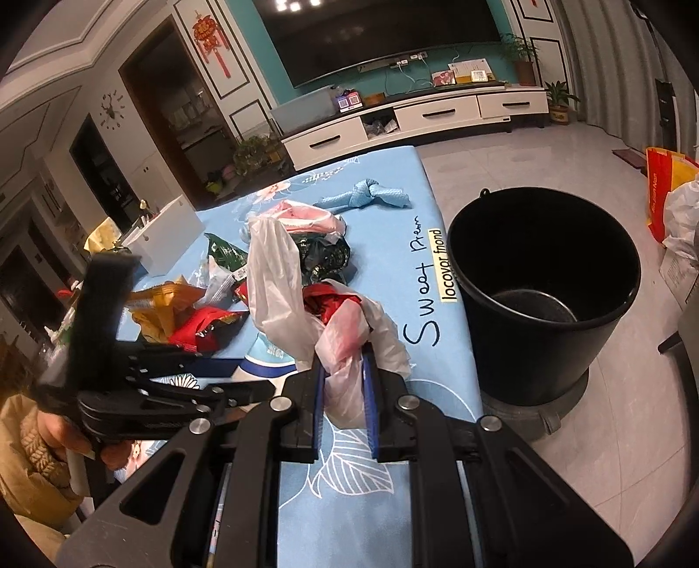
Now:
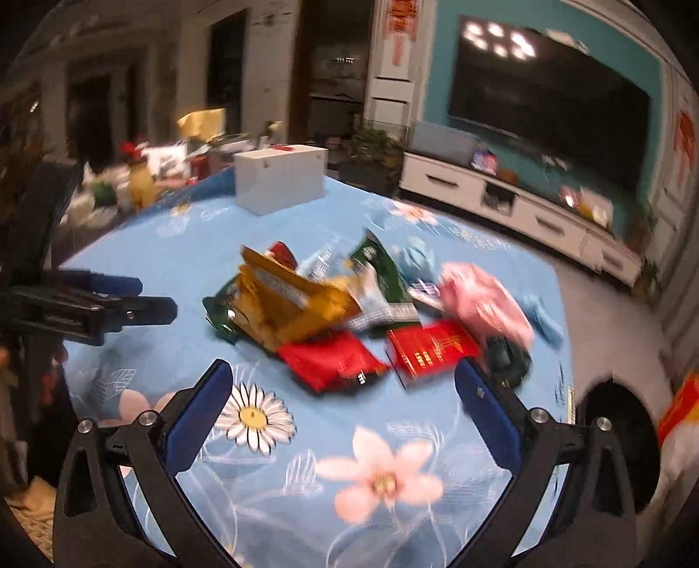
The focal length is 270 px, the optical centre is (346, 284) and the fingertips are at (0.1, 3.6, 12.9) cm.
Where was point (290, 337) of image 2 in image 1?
[170, 331]
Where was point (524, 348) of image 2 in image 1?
[329, 231]
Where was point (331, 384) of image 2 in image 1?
[199, 343]
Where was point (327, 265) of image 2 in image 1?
[199, 274]
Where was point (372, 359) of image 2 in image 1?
[223, 313]
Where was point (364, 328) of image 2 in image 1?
[221, 297]
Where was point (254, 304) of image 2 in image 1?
[149, 326]
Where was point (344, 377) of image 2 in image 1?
[200, 335]
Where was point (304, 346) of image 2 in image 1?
[178, 331]
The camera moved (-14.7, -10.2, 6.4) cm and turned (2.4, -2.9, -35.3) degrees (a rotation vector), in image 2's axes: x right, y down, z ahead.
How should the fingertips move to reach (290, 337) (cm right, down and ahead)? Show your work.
Match in image 1: (170, 331)
Lens distortion: too large to triangulate
Depth ≈ 21.1 cm
Right of the camera ≈ -4.5 cm
Down from the camera ≈ 4.3 cm
Offset = (right, down, depth) − fingertips = (-4.5, 4.3, 21.1) − (0.1, 3.6, 12.9) = (-4.6, 0.7, 8.2) cm
Between the fingers? no
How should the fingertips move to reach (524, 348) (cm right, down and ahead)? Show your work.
Match in image 1: (329, 231)
Lens distortion: too large to triangulate
Depth ≈ 21.5 cm
Right of the camera ≈ 17.3 cm
Down from the camera ≈ 6.3 cm
Offset = (right, down, depth) − fingertips = (17.3, 6.3, 21.5) − (0.1, 3.6, 12.9) = (17.2, 2.7, 8.6) cm
Between the fingers? no
